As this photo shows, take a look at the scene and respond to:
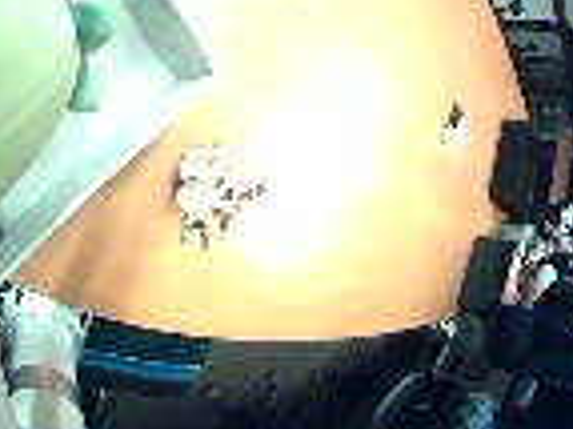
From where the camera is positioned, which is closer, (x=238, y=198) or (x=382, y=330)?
(x=238, y=198)

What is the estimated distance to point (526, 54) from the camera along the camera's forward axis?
2194 millimetres

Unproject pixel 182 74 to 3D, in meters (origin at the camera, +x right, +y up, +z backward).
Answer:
(-0.133, 0.164, -0.328)

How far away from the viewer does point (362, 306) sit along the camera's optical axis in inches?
32.11

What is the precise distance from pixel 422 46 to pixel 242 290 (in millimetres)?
752

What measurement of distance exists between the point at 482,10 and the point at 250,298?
4.411 feet

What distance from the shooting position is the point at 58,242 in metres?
0.366

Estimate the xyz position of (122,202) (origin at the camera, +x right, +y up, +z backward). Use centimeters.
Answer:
(-22.9, 0.4, -40.0)

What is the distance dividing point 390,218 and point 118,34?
0.728 meters

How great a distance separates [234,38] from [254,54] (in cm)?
4.3

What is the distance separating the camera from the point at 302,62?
1.584 feet

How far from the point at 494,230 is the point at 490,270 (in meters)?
0.413

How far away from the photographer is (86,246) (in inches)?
15.37

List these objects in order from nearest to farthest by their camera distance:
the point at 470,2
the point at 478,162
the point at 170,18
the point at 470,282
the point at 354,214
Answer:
the point at 170,18 → the point at 354,214 → the point at 470,2 → the point at 478,162 → the point at 470,282

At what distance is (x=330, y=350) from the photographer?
211.7 cm

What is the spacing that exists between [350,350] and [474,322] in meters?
0.908

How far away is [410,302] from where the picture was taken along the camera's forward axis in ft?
3.251

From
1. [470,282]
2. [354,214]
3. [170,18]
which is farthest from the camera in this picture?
[470,282]

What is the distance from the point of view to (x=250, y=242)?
54.3 centimetres

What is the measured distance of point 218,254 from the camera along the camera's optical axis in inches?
20.23

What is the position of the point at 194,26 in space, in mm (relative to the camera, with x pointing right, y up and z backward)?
(-88, 161, -224)

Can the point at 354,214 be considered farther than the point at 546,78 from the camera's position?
No
